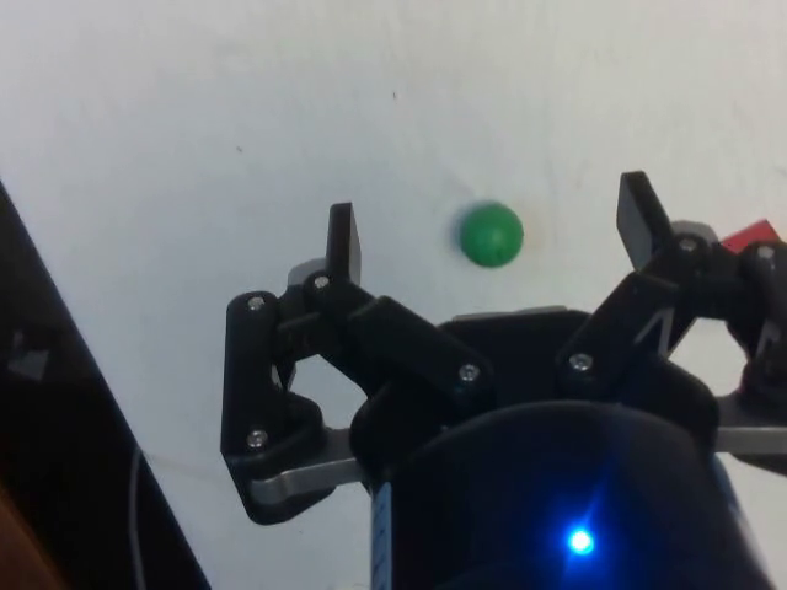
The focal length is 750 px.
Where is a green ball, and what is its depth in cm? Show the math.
Location: (492, 235)
Edges: (466, 257), (513, 210)
Size in the image = √((513 - 466)² + (257 - 210)²) = 66 px
Actual size ≈ 4.4 cm
Distance = focal length · actual size / size in the image = 750 · 4.4 / 66 = 50.0 cm
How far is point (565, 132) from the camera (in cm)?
48.6
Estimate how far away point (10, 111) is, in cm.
50.9
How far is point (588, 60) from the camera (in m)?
0.459
